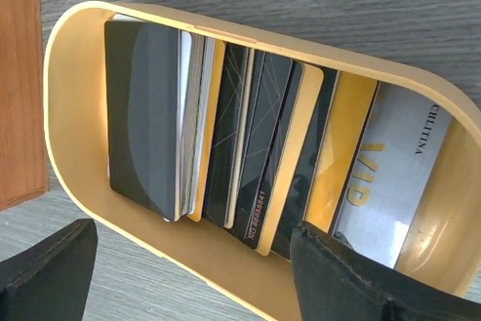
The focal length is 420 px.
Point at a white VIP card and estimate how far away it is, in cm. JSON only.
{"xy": [409, 121], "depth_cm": 14.4}
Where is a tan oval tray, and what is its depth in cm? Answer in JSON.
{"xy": [455, 226], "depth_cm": 14.4}
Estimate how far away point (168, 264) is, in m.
0.253
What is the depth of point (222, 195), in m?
0.190
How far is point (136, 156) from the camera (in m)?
0.200
